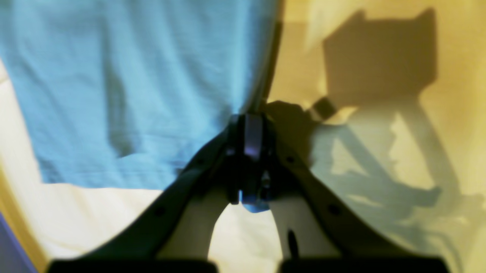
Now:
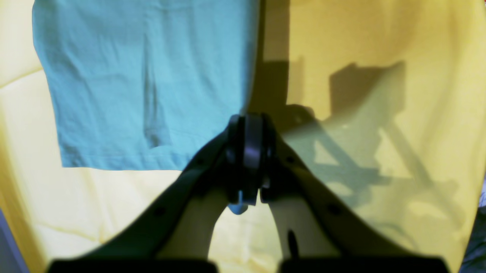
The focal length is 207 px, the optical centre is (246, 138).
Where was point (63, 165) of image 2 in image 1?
[41, 181]
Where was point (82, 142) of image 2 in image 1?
[56, 156]
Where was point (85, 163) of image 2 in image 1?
[63, 179]
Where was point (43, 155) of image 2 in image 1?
[24, 169]
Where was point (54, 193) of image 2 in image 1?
[43, 209]
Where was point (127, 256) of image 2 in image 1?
on the gripper
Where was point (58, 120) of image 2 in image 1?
[27, 130]
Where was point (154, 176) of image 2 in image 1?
[140, 195]
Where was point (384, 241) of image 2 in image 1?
on the gripper
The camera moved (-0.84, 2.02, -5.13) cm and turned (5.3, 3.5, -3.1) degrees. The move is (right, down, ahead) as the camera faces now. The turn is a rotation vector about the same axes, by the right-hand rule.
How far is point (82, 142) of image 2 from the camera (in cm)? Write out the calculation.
In image 1: (56, 156)
Lens distortion: small
With the camera's turn undone = (56, 156) rotated by (-5.3, -3.5, 3.1) degrees = (28, 166)
Parallax in x = 28 - 82 = -54 px
Pixels from centre = 28 - 246 = -218 px
Depth = (focal length × move right - pixels from centre × move ahead) / parallax = (207 × (-0.84) - (-218) × (-5.13)) / (-54) = (-173.88 - 1118.34) / (-54) = -1292.22 / (-54) = 23.9 cm
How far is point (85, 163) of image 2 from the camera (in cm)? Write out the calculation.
In image 1: (63, 179)
Lens distortion: small
With the camera's turn undone = (63, 179) rotated by (-5.3, -3.5, 3.1) degrees = (32, 191)
Parallax in x = 32 - 85 = -53 px
Pixels from centre = 32 - 246 = -214 px
Depth = (focal length × move right - pixels from centre × move ahead) / parallax = (207 × (-0.84) - (-214) × (-5.13)) / (-53) = (-173.88 - 1097.82) / (-53) = -1271.7 / (-53) = 24.0 cm
